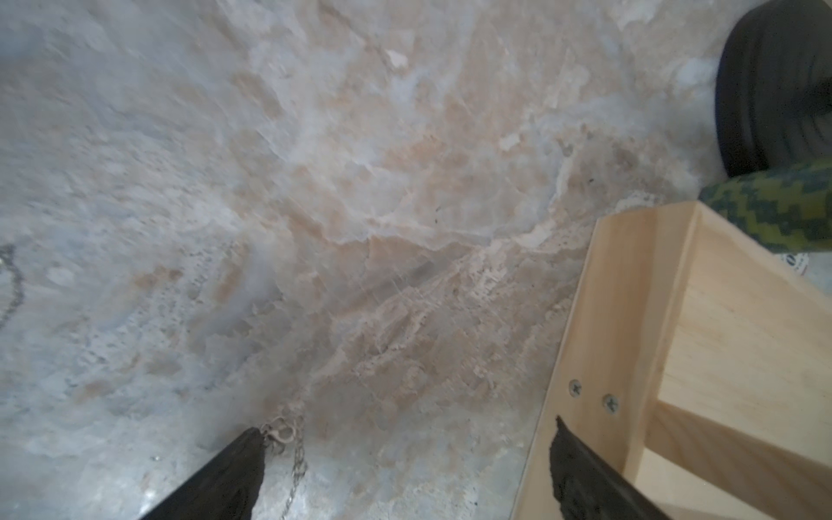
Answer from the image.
**Question:** my fingertips and the clasp at column 282, row 429, less than 3cm apart?
**Answer:** No

